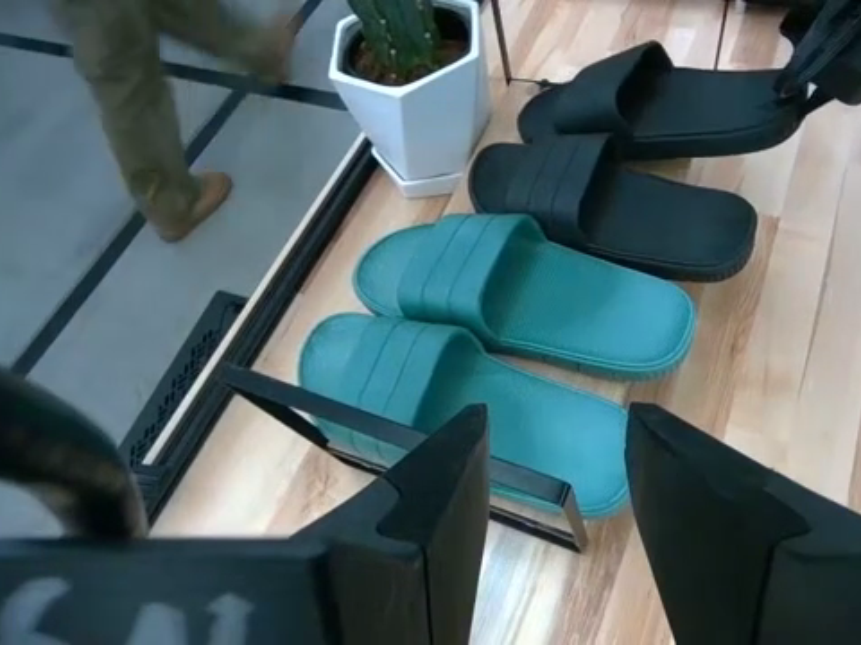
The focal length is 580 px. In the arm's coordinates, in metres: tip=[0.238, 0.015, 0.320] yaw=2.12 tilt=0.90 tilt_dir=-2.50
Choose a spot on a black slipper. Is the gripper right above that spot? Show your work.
Black slipper: pixel (765, 111)
Spot straight below the gripper: (584, 607)
Gap right in the image ≈ 0.150 m
Gap up in the image ≈ 0.299 m
Image right, in the arm's axes = (cos(yaw), sin(yaw)) = (cos(2.12), sin(2.12)) = (-0.522, 0.853)
Image up, in the arm's axes = (-sin(yaw), cos(yaw)) = (-0.853, -0.522)
Move = gap right · image right + gap up · image up = 0.150 · (-0.522, 0.853) + 0.299 · (-0.853, -0.522) = (-0.333, -0.028) m
Target = tip + move = (0.238, 0.015) + (-0.333, -0.028) = (-0.095, -0.013) m
Length of the move = √((-0.333)² + (-0.028)²) = 0.334 m
Lined up (within 0.02 m)? 0.334 ≥ 0.02, so no
